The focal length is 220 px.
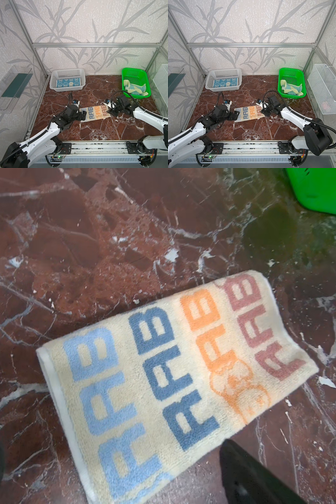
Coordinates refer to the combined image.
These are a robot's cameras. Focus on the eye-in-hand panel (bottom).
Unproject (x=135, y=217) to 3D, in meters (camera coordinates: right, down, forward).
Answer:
(-0.040, -0.133, 0.257)

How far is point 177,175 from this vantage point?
31.2 cm

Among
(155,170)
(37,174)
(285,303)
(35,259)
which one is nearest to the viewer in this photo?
(35,259)

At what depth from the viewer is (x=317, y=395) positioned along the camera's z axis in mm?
320

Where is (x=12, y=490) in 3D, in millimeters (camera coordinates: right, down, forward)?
(-111, 106, 138)

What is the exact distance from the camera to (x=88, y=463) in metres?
0.151

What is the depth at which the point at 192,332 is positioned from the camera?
0.757 feet

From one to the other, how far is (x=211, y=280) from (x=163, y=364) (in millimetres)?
133

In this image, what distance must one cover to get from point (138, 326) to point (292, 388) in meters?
0.167

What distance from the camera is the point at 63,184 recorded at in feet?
0.723

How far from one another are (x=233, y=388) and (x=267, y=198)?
31.1 cm

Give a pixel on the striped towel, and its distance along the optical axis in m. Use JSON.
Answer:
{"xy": [172, 377], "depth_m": 0.208}

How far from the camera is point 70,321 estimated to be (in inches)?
7.43

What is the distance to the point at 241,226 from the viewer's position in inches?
13.52

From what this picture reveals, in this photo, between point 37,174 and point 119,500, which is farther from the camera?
point 37,174

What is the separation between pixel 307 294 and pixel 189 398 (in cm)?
25.6

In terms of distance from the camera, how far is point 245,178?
0.383 metres
